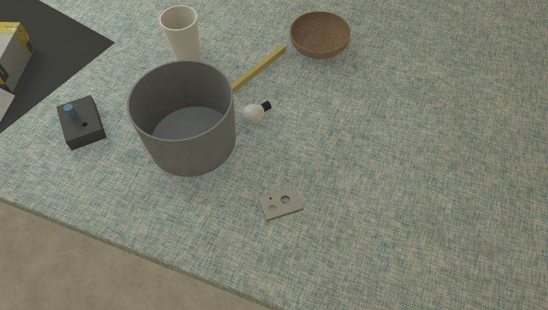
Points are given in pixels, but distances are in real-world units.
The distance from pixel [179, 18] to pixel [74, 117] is 28 cm.
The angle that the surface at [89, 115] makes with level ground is 0 deg.
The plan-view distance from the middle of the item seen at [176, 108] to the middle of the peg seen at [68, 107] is 22 cm.
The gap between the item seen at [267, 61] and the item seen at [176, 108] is 5 cm.
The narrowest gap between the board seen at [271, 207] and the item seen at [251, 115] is 15 cm.
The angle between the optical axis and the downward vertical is 33 deg.
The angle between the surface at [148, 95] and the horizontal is 87 deg.
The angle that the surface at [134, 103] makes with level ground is 88 deg.
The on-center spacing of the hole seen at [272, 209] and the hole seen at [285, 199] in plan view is 3 cm.
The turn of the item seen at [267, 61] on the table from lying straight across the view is 48 deg.
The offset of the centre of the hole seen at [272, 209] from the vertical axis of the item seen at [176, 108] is 21 cm.
